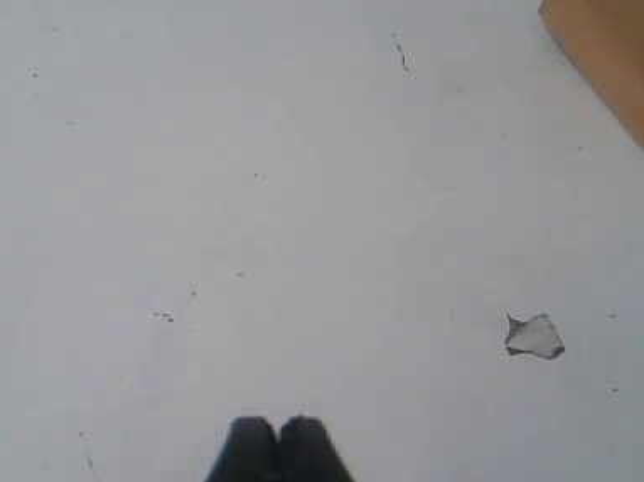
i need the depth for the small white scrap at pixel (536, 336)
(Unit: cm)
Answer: 29.4 centimetres, roughly.
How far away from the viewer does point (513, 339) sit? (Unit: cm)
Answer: Close to 29.3 centimetres.
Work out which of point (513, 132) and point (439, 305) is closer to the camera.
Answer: Should be point (439, 305).
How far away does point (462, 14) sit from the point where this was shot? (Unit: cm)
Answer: Depth: 48.6 centimetres.
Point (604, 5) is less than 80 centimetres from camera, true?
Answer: Yes
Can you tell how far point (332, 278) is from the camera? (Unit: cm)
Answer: I'd estimate 31.6 centimetres.
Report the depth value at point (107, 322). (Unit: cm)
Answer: Point (107, 322) sits about 29.7 centimetres away.
